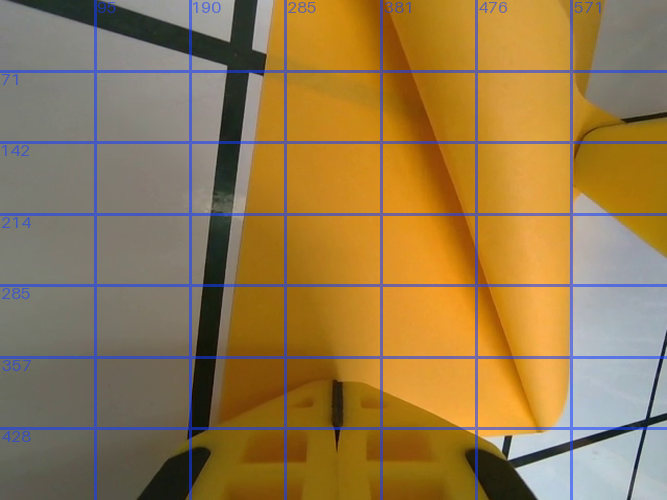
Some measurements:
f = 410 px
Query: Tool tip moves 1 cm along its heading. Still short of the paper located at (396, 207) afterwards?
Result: Yes
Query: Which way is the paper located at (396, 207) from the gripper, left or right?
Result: Right
